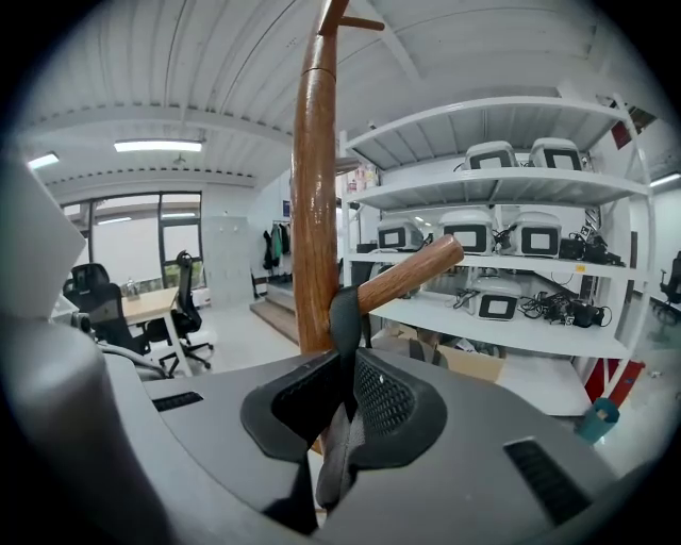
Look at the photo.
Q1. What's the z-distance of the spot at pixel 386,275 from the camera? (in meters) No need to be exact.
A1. 0.10 m

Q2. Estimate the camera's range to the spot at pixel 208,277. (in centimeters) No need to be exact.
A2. 250 cm

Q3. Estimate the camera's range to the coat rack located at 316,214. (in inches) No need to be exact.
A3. 4 in

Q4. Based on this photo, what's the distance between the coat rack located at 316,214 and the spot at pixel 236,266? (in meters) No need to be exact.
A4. 3.60 m

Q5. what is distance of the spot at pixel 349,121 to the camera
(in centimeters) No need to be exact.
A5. 156 cm

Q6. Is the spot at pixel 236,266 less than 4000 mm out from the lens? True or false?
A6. true

